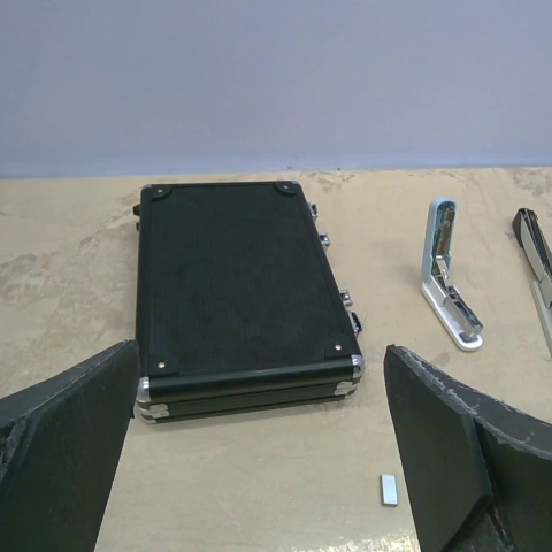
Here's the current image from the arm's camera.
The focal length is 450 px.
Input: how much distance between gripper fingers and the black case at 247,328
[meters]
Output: 0.273 m
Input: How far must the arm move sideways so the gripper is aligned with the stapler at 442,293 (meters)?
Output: Right: 0.193 m
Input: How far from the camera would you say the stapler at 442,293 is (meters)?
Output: 0.527 m
